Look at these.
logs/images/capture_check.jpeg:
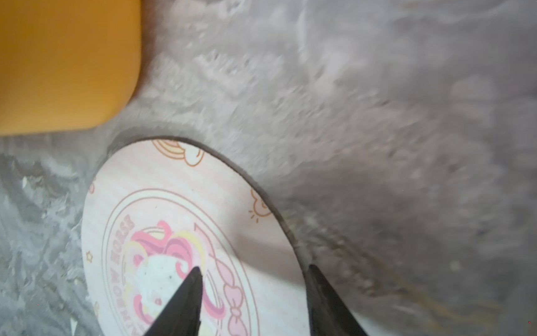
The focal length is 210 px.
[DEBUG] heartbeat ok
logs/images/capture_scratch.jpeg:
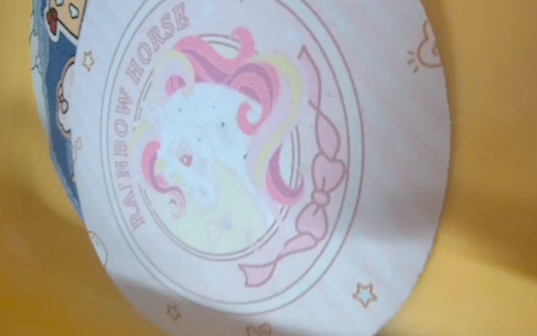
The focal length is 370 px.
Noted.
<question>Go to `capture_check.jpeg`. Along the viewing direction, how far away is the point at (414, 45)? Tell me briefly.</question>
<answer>The camera depth at the point at (414, 45) is 7.4 cm.</answer>
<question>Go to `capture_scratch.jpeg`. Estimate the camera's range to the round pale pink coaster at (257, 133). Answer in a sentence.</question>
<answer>Measured from the camera, the round pale pink coaster at (257, 133) is 13.7 cm away.</answer>
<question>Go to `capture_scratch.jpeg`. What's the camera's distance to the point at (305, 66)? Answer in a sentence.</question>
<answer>From the lens, the point at (305, 66) is about 12.4 cm away.</answer>
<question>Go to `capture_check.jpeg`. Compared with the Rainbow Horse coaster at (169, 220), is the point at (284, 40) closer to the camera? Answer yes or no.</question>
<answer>yes</answer>
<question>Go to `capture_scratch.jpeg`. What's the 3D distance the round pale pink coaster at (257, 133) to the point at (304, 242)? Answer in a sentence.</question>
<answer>Going straight from the round pale pink coaster at (257, 133) to the point at (304, 242) covers 4.0 cm.</answer>
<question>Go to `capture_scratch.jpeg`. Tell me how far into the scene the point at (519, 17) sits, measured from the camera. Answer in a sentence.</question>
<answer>The distance between the lens and the point at (519, 17) is 9.8 cm.</answer>
